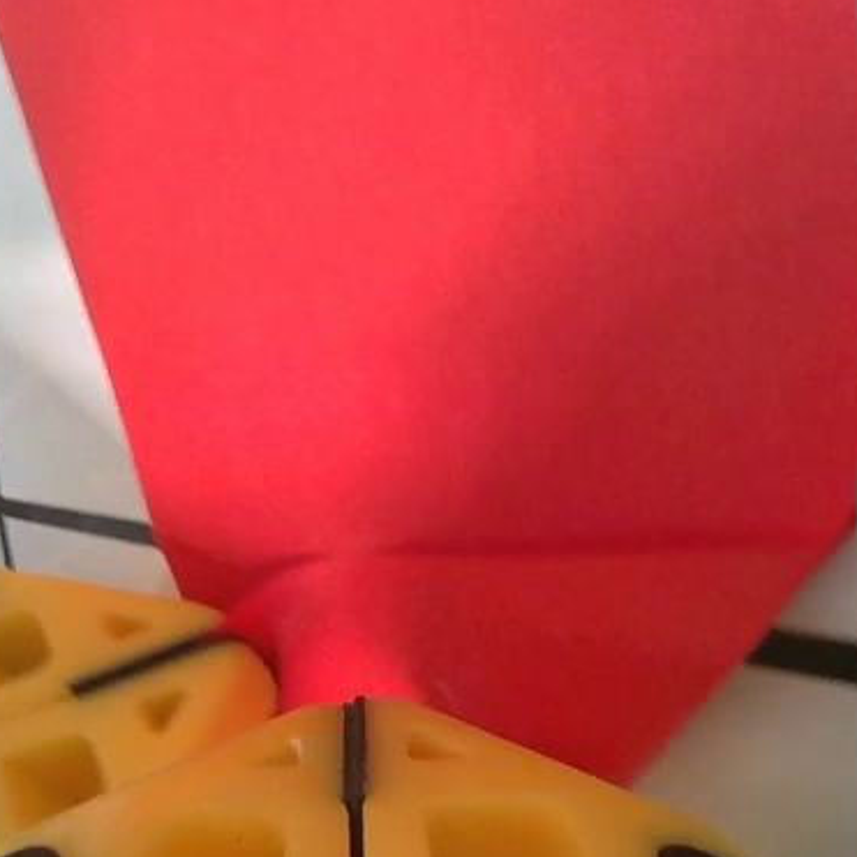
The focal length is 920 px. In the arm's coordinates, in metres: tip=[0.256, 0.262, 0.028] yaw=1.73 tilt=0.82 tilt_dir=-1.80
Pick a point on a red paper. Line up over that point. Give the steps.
Red paper: at (458, 162)
Where the gripper would land: (439, 705)
Offset right in the picture ~ 0.002 m
Offset up in the picture ~ 0.059 m
Picture right, in the arm's axes = (cos(yaw), sin(yaw)) = (cos(1.73), sin(1.73)) = (-0.159, 0.987)
Picture up, in the arm's axes = (-sin(yaw), cos(yaw)) = (-0.987, -0.159)
Move = offset right * picture right + offset up * picture up = 0.002 * (-0.159, 0.987) + 0.059 * (-0.987, -0.159) = (-0.059, -0.007) m
Goal = tip + move = (0.256, 0.262) + (-0.059, -0.007) = (0.197, 0.255) m
Length of the move = sqrt((-0.059)**2 + (-0.007)**2) = 0.059 m
Lined up before the move (within 0.02 m)? 0.059 >= 0.02, so no
